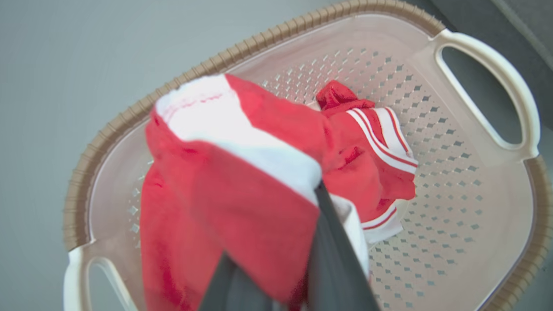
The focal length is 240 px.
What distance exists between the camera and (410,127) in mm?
260

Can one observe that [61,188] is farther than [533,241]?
Yes

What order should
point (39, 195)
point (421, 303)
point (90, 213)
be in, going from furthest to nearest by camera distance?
point (39, 195)
point (421, 303)
point (90, 213)

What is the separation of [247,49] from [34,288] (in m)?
0.378

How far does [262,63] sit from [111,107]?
25.4 cm

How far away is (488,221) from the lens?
20.8cm

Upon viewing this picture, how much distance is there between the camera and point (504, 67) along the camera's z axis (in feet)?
0.506

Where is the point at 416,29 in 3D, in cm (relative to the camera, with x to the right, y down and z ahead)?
(11.4, -10.2, 18.4)

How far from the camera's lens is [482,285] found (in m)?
0.181

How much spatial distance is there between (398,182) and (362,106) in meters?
0.092

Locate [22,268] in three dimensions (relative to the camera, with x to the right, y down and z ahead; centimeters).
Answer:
(-30.6, 13.8, 28.8)

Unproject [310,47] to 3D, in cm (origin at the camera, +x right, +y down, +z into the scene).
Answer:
(2.8, -8.8, 18.9)

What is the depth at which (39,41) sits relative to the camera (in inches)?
12.82

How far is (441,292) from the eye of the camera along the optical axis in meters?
0.200

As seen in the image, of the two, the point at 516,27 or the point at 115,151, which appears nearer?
the point at 115,151

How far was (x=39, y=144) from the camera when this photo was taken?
0.308 meters

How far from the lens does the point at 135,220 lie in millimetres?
169

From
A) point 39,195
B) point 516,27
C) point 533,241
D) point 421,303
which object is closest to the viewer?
point 533,241

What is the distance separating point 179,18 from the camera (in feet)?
1.124

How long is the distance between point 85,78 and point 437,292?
1.544ft

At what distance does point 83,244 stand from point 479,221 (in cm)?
30.3

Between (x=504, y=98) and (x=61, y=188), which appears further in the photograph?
(x=504, y=98)

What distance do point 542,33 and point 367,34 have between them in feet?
0.648
